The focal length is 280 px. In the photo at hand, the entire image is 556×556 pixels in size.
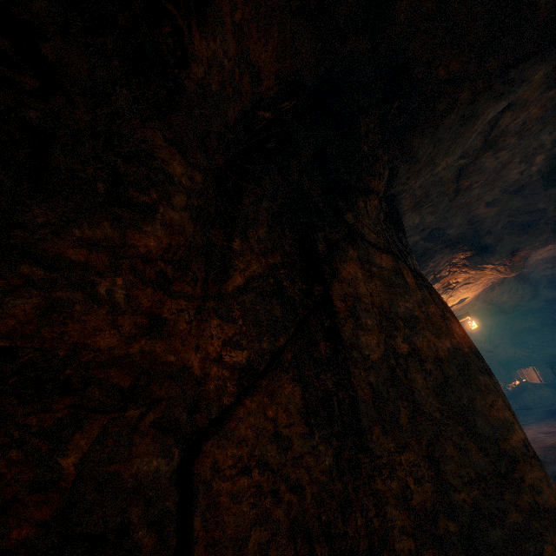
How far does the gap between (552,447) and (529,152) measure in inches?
297

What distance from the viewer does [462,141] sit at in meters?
3.25

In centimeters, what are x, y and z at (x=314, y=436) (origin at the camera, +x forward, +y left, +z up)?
(166, -22, -95)

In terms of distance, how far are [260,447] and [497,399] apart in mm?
2203

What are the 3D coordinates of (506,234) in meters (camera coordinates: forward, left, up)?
(7.03, -5.79, 1.11)

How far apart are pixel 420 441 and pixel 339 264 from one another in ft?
4.62

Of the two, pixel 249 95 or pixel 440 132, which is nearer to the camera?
pixel 249 95

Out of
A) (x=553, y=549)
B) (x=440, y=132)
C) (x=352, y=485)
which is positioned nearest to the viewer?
(x=352, y=485)

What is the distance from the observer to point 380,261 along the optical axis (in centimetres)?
254

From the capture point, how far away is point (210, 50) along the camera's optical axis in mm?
1552

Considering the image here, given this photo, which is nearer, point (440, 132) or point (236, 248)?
point (236, 248)

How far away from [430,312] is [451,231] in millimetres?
5020

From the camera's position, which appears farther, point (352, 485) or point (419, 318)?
point (419, 318)

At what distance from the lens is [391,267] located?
2578 millimetres

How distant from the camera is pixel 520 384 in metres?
15.8

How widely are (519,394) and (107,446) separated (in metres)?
20.7

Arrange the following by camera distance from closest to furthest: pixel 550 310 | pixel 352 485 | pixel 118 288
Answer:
1. pixel 118 288
2. pixel 352 485
3. pixel 550 310

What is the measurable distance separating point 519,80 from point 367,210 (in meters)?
2.00

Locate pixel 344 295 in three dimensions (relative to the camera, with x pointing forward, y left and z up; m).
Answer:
(2.18, -0.52, -0.14)

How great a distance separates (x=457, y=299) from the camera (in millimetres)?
10461

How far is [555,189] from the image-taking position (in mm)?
5762

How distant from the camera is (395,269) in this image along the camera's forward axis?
260 cm

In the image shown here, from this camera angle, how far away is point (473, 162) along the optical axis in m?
4.71
